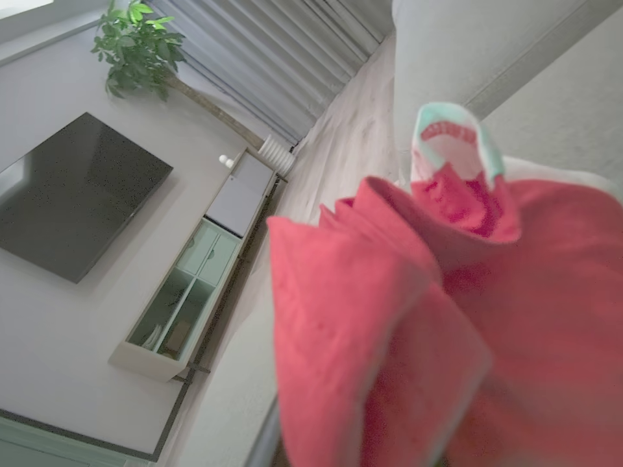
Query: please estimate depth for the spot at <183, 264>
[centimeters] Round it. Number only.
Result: 215
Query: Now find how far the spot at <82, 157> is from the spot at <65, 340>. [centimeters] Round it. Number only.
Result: 125
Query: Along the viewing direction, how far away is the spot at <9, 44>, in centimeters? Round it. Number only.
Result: 253
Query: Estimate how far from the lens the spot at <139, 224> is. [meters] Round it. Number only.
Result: 2.44
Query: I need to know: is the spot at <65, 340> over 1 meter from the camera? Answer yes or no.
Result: Yes
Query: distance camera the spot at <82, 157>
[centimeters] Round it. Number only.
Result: 237
